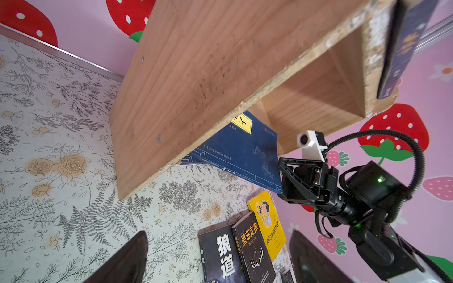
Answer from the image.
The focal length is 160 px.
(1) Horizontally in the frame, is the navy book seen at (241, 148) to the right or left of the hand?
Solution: right
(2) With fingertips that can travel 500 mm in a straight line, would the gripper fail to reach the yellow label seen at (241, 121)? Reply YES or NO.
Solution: NO
